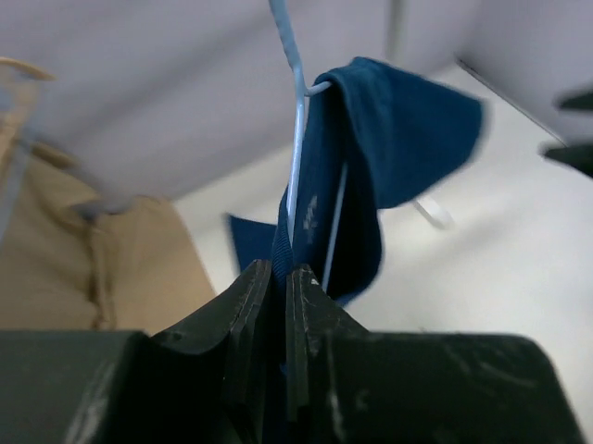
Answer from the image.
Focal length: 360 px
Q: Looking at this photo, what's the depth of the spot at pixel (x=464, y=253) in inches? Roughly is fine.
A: It's about 25 inches away.
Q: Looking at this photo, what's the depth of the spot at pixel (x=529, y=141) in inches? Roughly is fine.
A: It's about 30 inches away.
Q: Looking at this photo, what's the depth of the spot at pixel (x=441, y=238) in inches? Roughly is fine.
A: It's about 26 inches away.
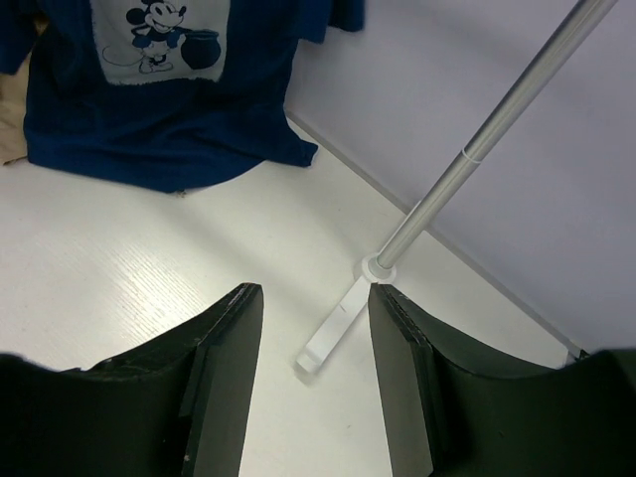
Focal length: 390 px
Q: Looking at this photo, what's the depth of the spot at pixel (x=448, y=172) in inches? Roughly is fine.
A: It's about 16 inches away.
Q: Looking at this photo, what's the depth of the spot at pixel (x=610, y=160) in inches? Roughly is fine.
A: It's about 19 inches away.
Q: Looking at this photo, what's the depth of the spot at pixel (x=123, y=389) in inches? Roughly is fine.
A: It's about 2 inches away.
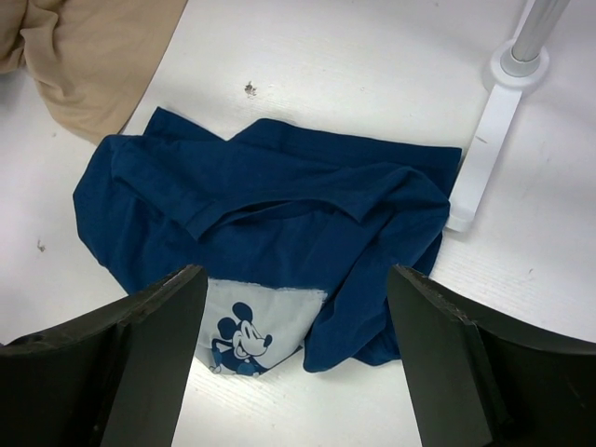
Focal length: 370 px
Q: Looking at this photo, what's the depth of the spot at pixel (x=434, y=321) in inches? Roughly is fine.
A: It's about 4 inches away.
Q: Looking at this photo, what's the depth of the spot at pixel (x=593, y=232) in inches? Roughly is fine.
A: It's about 14 inches away.
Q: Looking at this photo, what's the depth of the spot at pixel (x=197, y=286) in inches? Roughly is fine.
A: It's about 6 inches away.
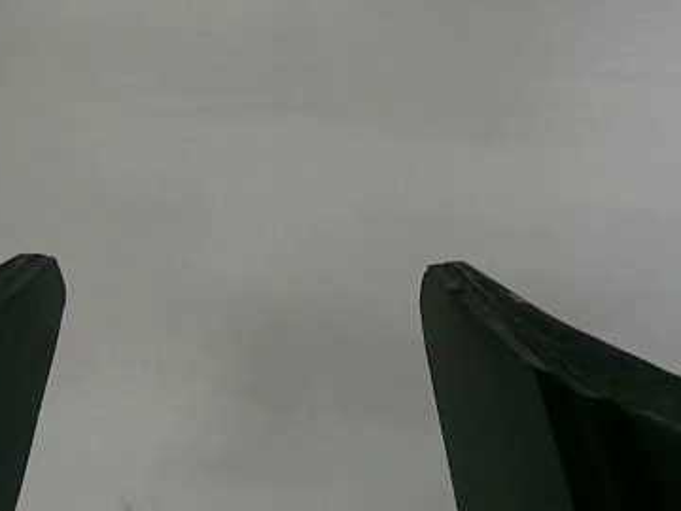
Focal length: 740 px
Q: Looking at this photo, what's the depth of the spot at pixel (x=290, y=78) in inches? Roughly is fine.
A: It's about 10 inches away.
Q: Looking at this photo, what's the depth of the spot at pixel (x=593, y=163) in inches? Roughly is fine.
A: It's about 10 inches away.
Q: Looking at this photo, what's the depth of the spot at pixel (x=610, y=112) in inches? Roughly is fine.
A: It's about 10 inches away.
